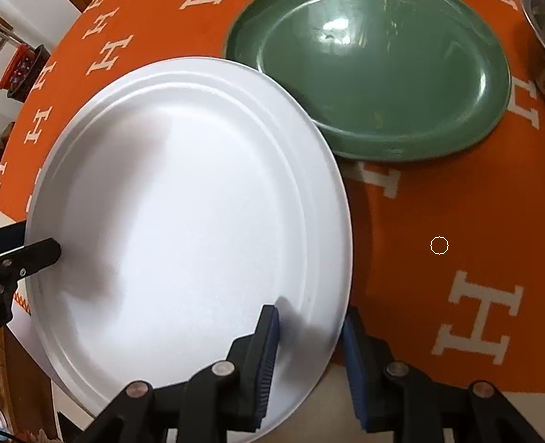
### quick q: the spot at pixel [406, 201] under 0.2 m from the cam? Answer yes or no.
Yes.

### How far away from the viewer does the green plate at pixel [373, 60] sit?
0.147 m.

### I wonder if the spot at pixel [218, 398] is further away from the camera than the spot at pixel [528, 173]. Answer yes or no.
No.

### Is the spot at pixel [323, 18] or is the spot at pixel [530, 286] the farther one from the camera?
The spot at pixel [323, 18].

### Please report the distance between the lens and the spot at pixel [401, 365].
0.070 m.

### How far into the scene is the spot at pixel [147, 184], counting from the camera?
0.161 m.

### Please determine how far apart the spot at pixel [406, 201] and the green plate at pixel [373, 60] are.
0.090 m.

